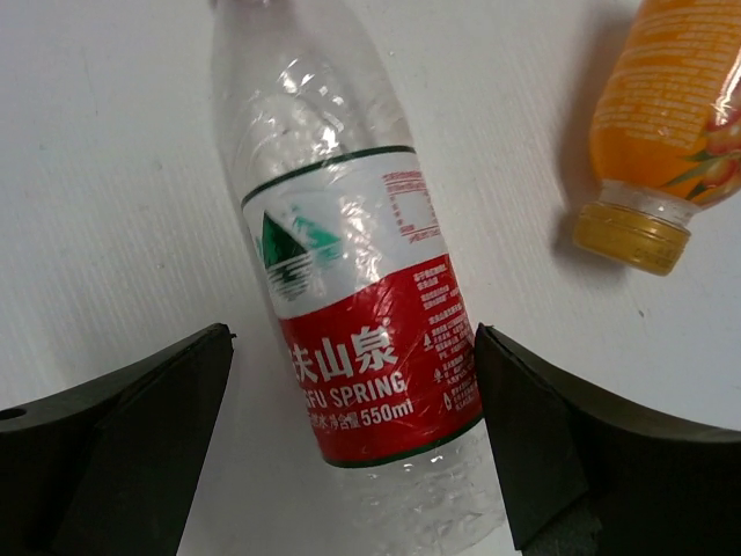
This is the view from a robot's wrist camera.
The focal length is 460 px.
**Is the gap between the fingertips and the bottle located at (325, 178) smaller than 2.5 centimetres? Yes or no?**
no

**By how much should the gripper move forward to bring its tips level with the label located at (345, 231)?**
13 millimetres

